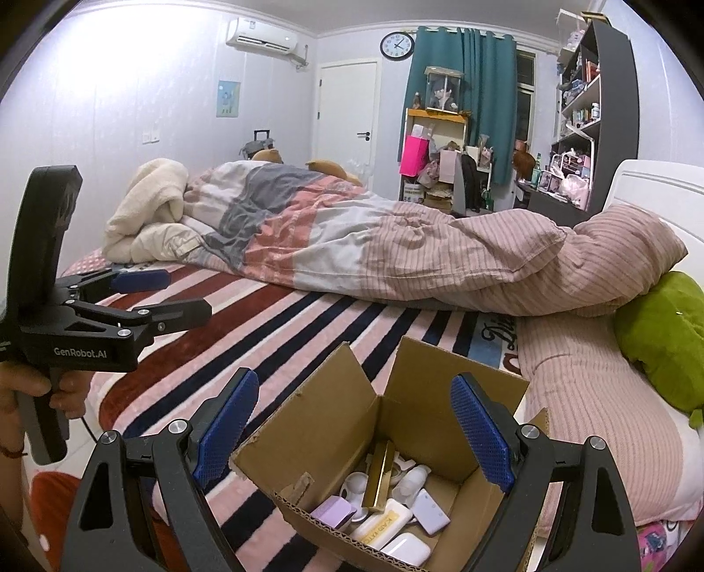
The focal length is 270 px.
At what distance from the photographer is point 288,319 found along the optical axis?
0.53 metres

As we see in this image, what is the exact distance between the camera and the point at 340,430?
0.725 feet

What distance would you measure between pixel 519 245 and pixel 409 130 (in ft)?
8.45

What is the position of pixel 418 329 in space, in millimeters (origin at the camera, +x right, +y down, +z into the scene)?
(137, 59, 539)

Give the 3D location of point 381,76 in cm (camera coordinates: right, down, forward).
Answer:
(35.7, -260.7, 234.5)

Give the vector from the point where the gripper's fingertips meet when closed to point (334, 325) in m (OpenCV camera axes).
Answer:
(-0.034, 0.013, 0.403)

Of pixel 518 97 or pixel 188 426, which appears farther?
pixel 518 97

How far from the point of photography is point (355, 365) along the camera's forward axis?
0.809 ft

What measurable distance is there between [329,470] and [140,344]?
19.1 centimetres

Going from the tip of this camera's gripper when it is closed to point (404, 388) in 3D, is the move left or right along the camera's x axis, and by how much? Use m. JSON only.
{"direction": "right", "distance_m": 0.051}

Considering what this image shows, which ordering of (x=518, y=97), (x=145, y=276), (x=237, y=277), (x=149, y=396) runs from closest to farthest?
(x=145, y=276) < (x=149, y=396) < (x=237, y=277) < (x=518, y=97)

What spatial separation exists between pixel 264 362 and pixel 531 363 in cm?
47.3

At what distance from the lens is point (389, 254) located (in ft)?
1.79

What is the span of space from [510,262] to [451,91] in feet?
8.45

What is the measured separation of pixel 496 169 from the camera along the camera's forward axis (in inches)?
84.56

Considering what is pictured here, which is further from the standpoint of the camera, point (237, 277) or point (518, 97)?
point (518, 97)

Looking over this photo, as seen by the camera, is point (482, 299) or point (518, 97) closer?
point (482, 299)

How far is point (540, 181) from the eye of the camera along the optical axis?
1187 mm

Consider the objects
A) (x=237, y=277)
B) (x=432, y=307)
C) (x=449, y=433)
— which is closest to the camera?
(x=449, y=433)

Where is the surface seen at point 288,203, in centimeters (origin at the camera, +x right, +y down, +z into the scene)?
(-17.9, -27.8, 73.3)

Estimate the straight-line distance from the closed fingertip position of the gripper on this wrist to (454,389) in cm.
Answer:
4.9

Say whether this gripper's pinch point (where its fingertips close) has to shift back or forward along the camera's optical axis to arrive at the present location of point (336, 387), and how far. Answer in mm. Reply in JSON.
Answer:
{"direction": "forward", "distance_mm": 93}

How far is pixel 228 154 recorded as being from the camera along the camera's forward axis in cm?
222.6

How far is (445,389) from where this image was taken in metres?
0.23

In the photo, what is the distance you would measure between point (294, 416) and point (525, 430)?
15.7 cm

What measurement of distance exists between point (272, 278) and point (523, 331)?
23.14 inches

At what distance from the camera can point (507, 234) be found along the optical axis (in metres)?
0.43
